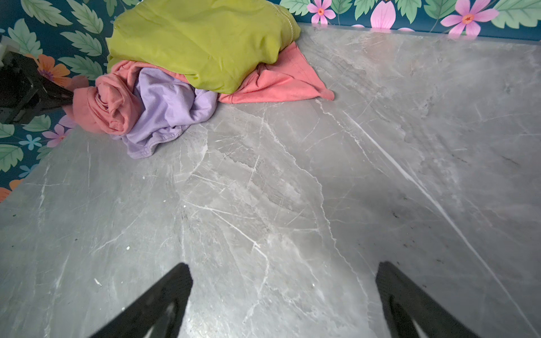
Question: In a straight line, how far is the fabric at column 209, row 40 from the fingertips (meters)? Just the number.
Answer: 0.318

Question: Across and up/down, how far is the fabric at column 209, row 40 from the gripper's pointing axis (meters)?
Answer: 0.108 left / 0.114 up

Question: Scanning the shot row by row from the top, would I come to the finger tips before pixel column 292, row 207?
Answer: no

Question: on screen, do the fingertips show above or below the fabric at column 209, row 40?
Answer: below

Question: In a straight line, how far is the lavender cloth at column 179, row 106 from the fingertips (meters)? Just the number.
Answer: 0.306

